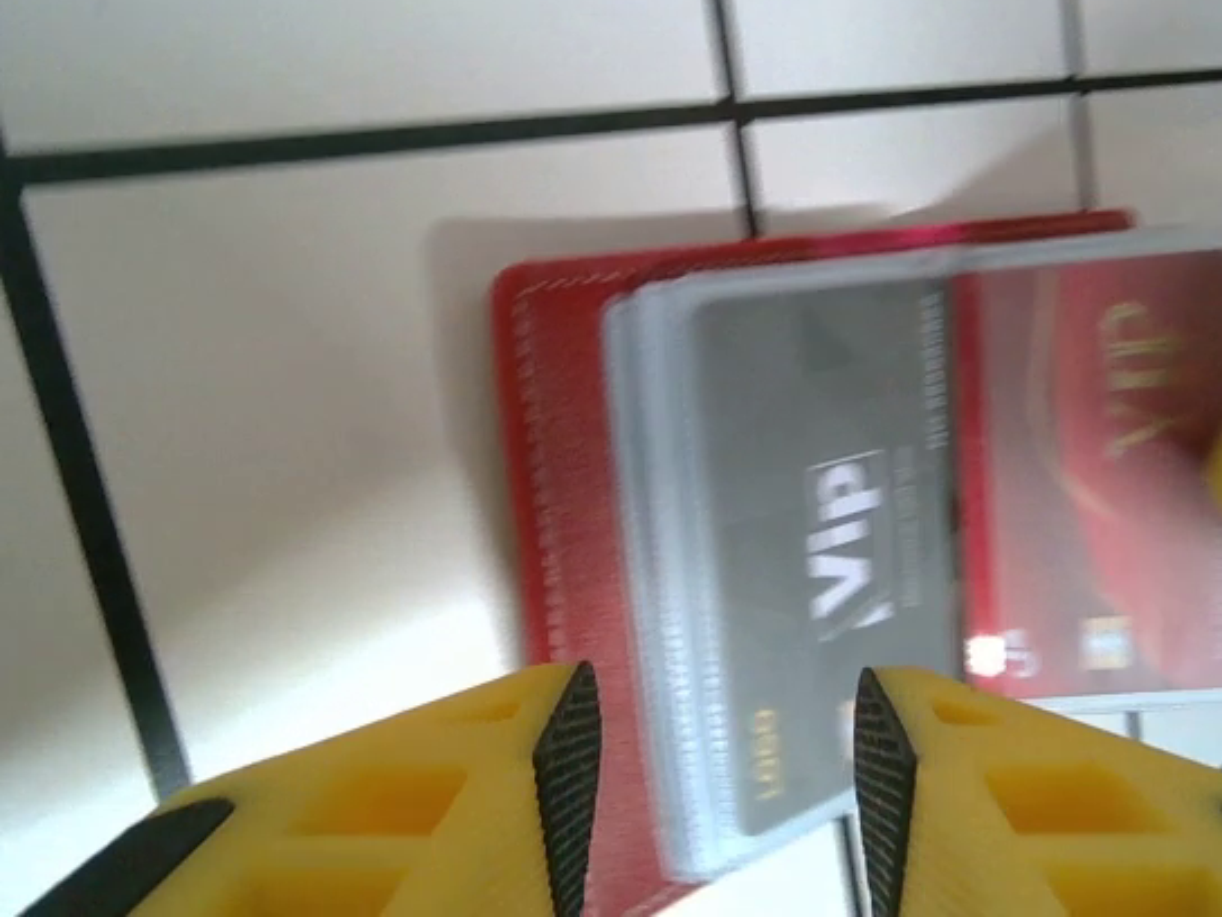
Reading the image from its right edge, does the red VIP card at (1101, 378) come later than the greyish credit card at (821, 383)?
no
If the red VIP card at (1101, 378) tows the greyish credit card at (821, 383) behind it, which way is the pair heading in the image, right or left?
right
